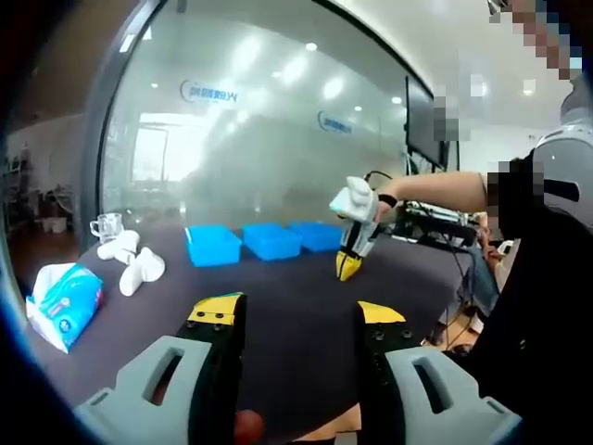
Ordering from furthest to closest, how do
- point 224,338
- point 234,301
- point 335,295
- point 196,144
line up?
point 196,144
point 335,295
point 234,301
point 224,338

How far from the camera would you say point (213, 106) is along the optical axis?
61.4cm

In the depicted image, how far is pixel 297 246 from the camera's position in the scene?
520 mm

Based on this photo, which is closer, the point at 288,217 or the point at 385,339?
the point at 385,339

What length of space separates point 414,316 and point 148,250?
0.499 meters

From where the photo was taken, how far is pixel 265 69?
0.682 metres

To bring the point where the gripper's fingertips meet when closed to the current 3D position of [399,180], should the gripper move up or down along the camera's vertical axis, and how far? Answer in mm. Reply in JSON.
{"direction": "up", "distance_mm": 130}

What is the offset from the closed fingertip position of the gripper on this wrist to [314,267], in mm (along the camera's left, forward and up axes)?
(-35, 373, -78)

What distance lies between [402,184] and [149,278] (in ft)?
1.737

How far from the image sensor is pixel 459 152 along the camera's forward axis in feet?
6.071

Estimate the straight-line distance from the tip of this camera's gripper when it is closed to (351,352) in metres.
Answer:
0.152

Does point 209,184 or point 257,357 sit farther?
point 209,184

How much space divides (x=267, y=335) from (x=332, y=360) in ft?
0.302

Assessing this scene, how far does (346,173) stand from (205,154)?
2.301 feet

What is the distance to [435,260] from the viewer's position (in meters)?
0.566

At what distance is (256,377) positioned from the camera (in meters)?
0.149

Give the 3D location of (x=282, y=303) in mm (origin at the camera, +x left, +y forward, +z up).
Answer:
(34, 313, -147)

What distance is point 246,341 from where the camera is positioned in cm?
20.6

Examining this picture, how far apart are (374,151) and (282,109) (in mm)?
635

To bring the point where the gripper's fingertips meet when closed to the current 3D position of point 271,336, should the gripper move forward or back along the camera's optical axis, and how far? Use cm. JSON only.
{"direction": "forward", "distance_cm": 10.1}

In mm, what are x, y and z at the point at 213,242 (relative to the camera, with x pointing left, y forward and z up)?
(254, 522, -71)

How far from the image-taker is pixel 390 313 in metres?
0.085

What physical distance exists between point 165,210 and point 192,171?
0.175 metres

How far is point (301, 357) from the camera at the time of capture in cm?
18.9

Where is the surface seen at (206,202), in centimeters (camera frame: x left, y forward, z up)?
(35.7, 67.2, 5.6)

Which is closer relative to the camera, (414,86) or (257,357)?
(257,357)

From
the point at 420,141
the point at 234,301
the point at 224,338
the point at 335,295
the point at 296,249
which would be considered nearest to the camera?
the point at 224,338
